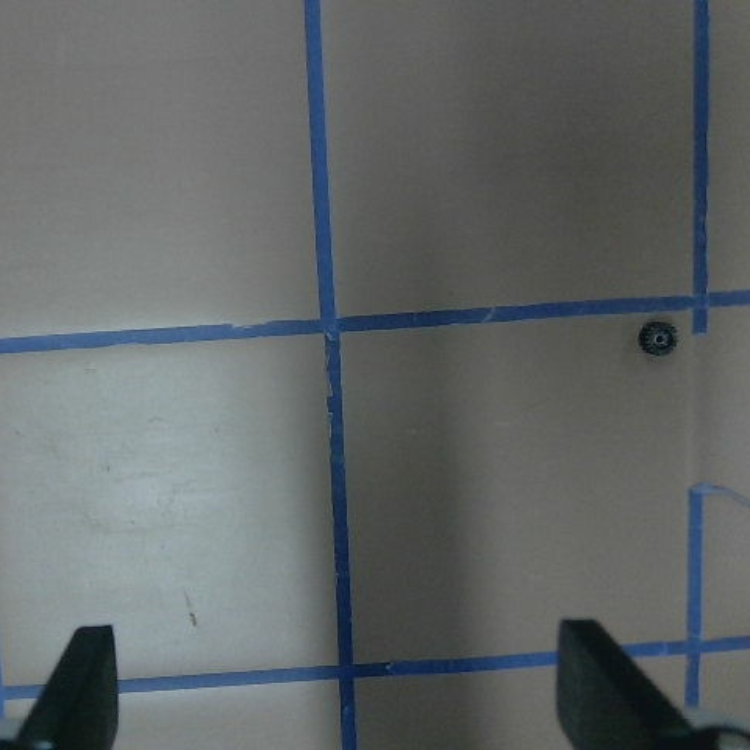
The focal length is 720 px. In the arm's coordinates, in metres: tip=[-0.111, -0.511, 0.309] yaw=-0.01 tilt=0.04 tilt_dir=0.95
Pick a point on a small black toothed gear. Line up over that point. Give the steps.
Small black toothed gear: pixel (658, 336)
Spot straight below the gripper: (287, 427)
Offset right in the picture ≈ 0.241 m
Offset up in the picture ≈ 0.055 m
Picture right, in the arm's axes = (cos(yaw), sin(yaw)) = (cos(-0.01), sin(-0.01)) = (1.000, -0.010)
Picture up, in the arm's axes = (-sin(yaw), cos(yaw)) = (0.010, 1.000)
Move = offset right × picture right + offset up × picture up = 0.241 × (1.000, -0.010) + 0.055 × (0.010, 1.000) = (0.242, 0.053) m
Goal = tip + move = (-0.111, -0.511) + (0.242, 0.053) = (0.131, -0.458) m
Distance to move = √(0.242² + 0.053²) = 0.248 m
Lined up before the move (within 0.02 m)? 0.248 ≥ 0.02, so no
